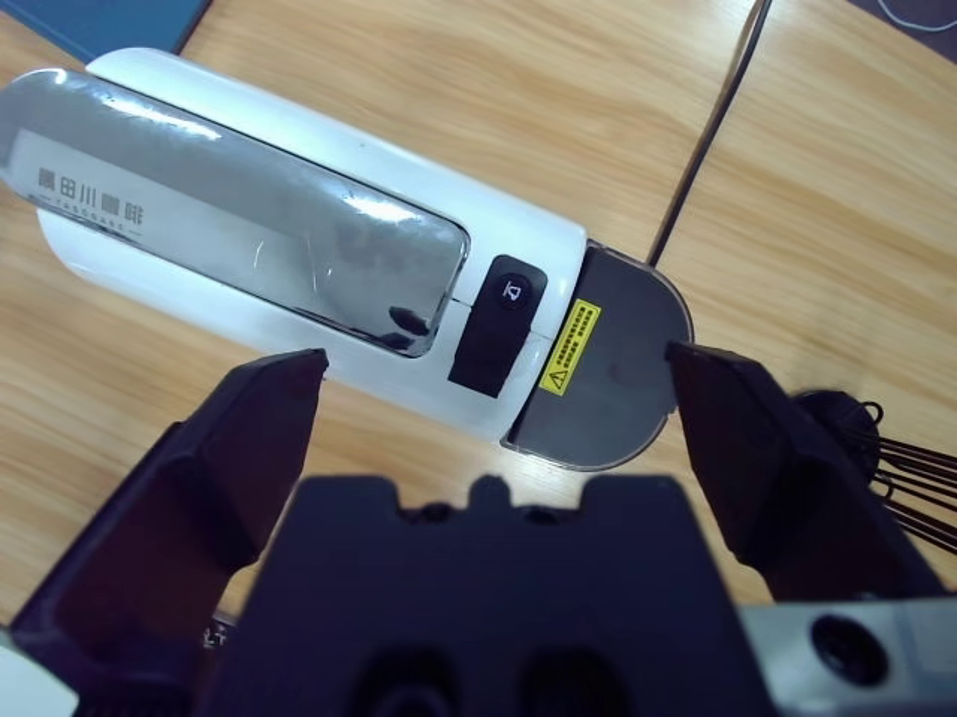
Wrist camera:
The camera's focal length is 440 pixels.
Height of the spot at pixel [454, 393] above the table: 21.5 cm
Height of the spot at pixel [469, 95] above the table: 0.0 cm
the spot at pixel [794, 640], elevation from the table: 33.1 cm
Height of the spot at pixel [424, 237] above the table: 22.0 cm
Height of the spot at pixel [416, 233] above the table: 22.0 cm
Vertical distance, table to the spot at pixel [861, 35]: 0.0 cm
